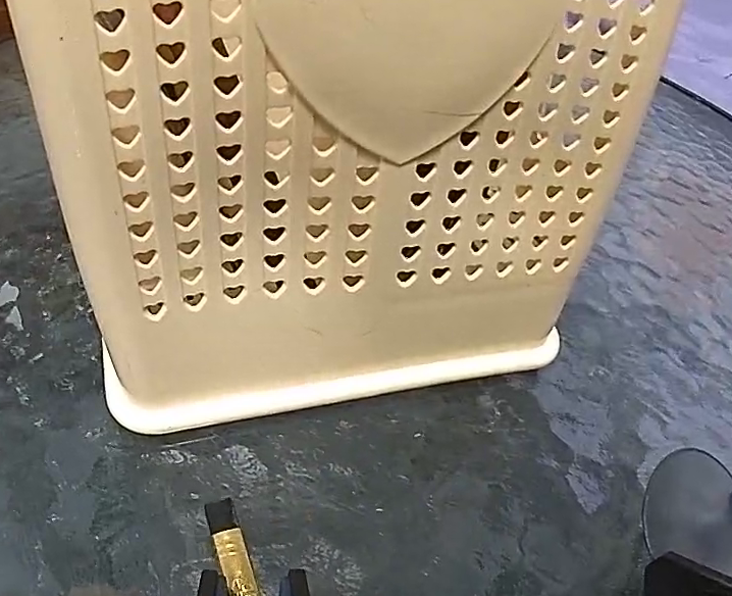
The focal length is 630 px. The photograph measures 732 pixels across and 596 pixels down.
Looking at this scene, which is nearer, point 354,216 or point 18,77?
point 354,216

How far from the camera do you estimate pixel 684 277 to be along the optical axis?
0.818 ft

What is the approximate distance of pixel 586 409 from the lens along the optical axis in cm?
18.1

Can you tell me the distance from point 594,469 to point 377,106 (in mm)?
114

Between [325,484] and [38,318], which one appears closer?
[325,484]

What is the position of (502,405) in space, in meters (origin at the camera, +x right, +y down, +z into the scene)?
(0.040, 0.030, 0.178)

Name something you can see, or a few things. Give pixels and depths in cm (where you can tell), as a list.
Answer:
- gold band [239, 589]
- cream utensil holder [329, 80]: 10.9 cm

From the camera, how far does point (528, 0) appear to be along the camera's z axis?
109 millimetres

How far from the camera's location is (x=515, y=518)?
14.9 cm

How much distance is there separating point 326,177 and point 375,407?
0.236 feet

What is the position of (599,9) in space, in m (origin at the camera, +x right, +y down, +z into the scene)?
(0.050, -0.061, 0.114)

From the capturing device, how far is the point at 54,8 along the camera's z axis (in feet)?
0.272

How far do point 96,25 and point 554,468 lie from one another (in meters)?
0.150

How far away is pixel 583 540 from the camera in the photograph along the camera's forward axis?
0.147 m

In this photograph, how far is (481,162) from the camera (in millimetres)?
134

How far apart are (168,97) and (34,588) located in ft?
0.362

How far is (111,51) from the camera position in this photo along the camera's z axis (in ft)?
0.300

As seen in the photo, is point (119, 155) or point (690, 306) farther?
point (690, 306)
